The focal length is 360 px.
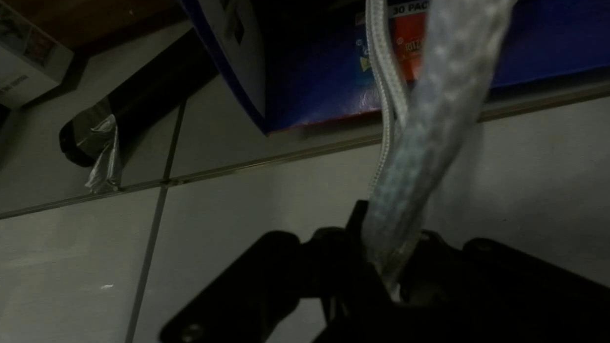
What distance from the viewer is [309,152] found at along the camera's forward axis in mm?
288

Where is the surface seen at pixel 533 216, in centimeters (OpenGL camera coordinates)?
(12.9, -2.5, -20.4)

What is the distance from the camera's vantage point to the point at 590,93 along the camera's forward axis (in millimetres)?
222

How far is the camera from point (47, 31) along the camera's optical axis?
18.26 inches

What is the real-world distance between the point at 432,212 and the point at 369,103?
8.2cm

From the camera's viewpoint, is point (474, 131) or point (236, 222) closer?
point (474, 131)

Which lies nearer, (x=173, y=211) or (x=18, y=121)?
(x=173, y=211)

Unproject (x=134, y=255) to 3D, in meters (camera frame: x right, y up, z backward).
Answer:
(-0.145, -0.071, -0.307)

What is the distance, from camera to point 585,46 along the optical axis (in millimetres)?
200

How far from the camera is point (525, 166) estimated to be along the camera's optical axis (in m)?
0.218

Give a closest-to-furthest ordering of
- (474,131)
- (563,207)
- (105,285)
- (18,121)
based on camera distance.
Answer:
(563,207), (474,131), (105,285), (18,121)

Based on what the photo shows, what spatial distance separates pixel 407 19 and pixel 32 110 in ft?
1.690

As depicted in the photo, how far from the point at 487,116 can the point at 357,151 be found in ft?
0.295

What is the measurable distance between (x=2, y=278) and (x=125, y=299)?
0.174m

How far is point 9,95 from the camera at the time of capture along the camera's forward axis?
48.3cm

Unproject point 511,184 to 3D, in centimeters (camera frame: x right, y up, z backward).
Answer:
(12.4, -0.8, -21.6)

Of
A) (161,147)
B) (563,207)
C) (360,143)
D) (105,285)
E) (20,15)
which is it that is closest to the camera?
(563,207)

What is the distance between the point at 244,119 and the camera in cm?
33.0

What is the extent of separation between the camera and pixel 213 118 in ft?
1.136

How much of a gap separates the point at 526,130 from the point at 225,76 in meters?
0.189

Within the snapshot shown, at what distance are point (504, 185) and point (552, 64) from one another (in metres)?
0.073

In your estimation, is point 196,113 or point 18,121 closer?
point 196,113

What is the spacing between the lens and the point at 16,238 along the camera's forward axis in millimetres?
381
